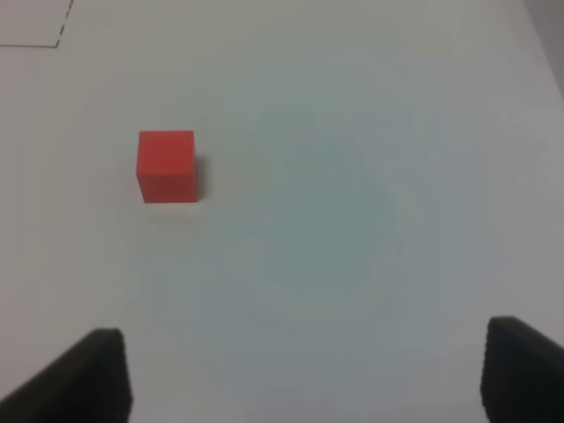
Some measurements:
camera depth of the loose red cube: 387 millimetres
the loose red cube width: 42 millimetres
